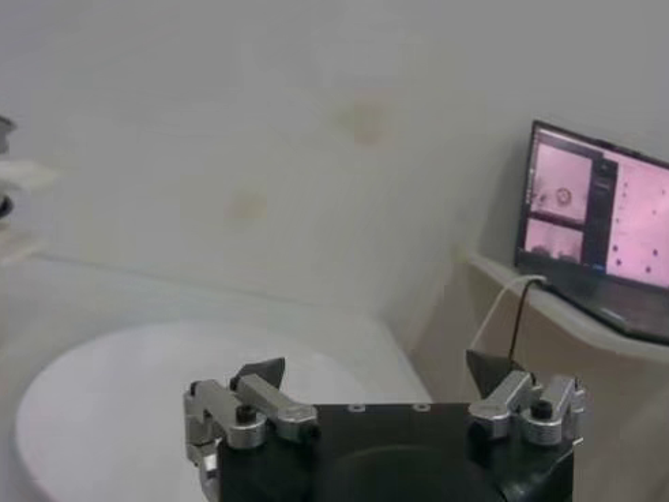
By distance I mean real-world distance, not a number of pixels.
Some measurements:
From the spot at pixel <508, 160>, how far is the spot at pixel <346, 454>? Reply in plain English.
Around 76.9 centimeters, point to point.
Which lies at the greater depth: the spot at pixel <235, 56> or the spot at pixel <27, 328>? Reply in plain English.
The spot at pixel <235, 56> is deeper.
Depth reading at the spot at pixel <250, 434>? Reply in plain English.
Estimated at 14.4 centimeters.
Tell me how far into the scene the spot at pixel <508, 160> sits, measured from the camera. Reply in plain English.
80.3 centimeters from the camera.
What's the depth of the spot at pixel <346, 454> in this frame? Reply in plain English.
That's 13.9 centimeters.
